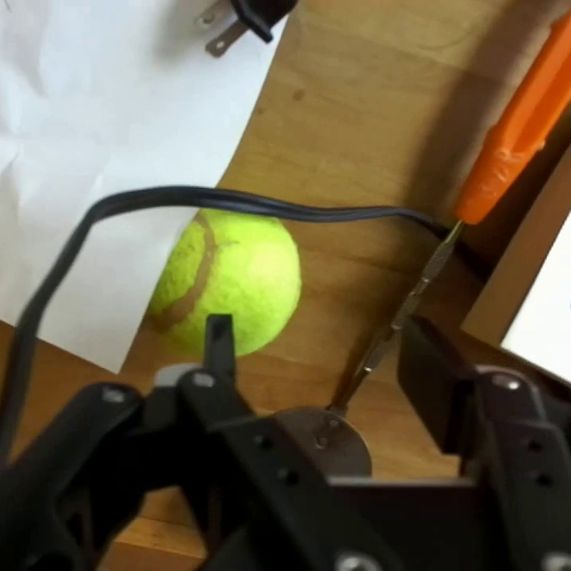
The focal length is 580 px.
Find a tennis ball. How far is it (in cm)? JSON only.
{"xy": [245, 277], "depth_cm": 19.7}
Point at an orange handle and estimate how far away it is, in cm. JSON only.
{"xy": [538, 110], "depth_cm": 20.6}
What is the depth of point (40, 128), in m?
0.228
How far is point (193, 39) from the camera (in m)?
0.208
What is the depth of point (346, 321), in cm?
27.1
